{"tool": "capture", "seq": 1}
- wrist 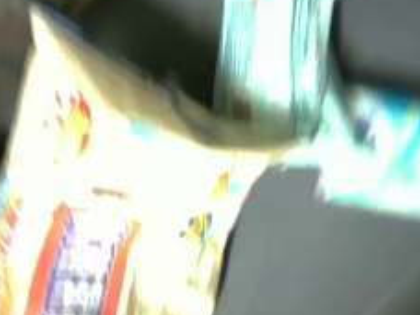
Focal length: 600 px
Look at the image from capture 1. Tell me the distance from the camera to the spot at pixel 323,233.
roughly 12.6 inches
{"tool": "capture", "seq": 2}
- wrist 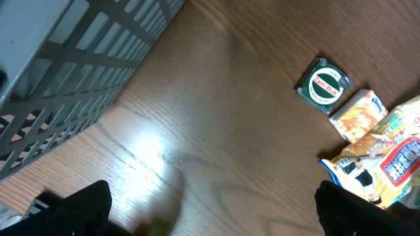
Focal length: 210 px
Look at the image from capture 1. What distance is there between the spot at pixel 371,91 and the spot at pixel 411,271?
roughly 3.7 inches
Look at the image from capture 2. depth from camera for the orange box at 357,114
roughly 13.0 inches
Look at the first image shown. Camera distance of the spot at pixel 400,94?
roughly 11.9 inches
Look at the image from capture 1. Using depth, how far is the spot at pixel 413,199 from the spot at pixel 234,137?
roughly 3.7 inches
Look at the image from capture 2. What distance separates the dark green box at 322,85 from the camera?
roughly 12.9 inches
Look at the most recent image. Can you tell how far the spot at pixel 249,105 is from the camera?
roughly 13.8 inches
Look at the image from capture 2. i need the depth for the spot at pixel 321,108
roughly 13.2 inches
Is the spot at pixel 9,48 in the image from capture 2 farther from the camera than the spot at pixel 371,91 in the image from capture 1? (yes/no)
no
